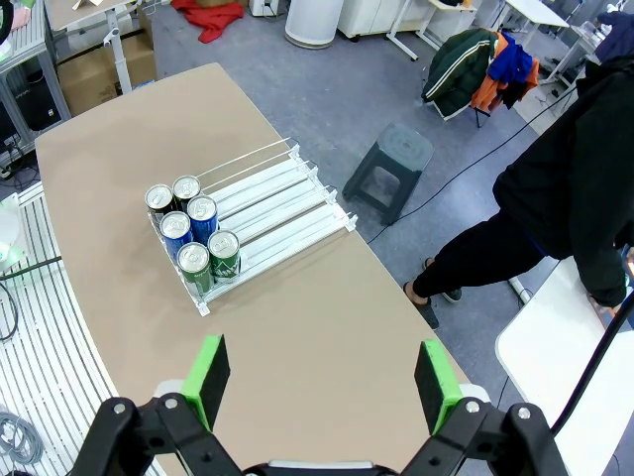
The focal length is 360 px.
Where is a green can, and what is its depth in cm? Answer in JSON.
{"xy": [223, 243], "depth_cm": 56.5}
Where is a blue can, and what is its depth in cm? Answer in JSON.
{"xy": [201, 207], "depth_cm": 58.4}
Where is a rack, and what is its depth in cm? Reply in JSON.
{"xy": [280, 210], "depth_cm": 76.8}
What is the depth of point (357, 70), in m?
2.429
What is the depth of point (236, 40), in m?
2.347
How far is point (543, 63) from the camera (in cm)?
349.6
